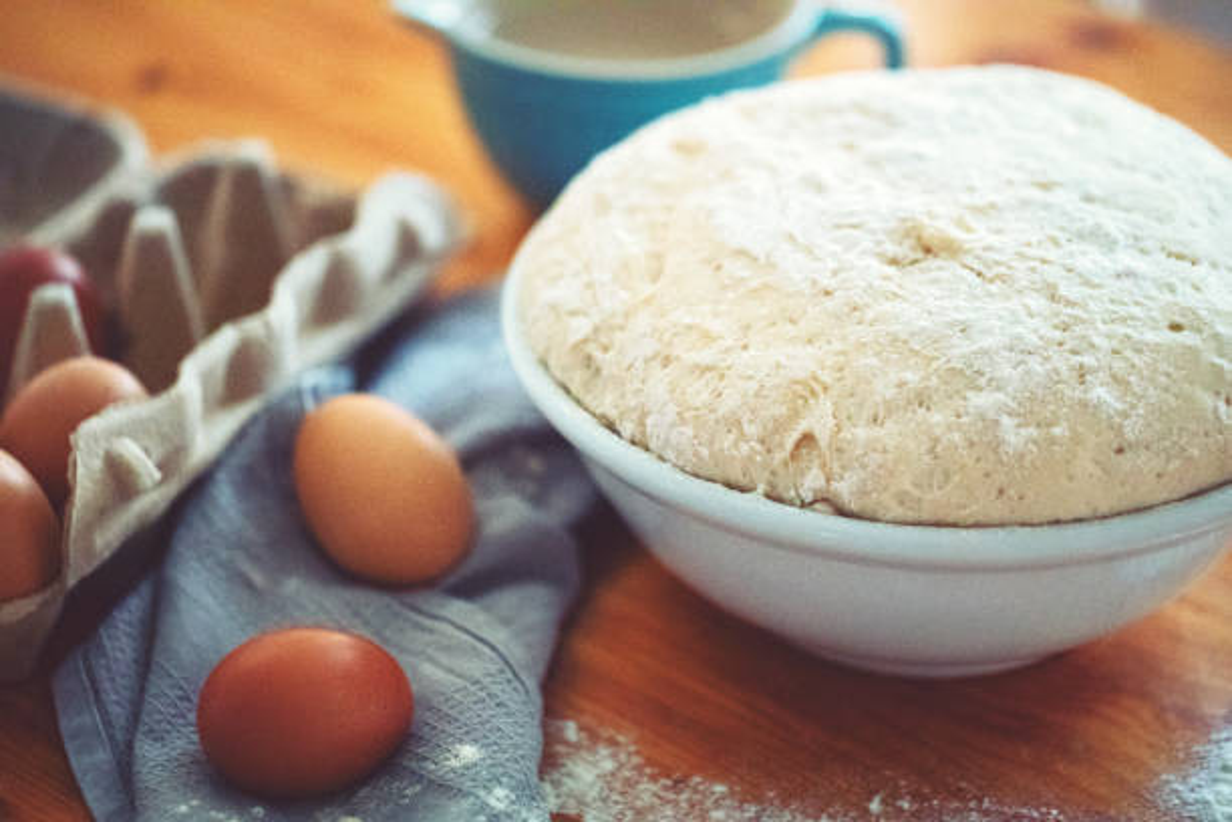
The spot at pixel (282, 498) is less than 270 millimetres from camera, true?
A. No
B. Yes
A
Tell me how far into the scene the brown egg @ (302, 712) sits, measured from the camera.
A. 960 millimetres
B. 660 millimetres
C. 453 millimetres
C
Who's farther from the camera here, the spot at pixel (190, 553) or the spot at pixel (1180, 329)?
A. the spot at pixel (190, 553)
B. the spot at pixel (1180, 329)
A
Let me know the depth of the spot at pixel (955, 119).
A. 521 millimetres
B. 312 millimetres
A
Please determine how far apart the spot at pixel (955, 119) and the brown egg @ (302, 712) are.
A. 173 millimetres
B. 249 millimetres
B
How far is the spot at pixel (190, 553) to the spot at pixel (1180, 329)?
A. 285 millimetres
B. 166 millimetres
A
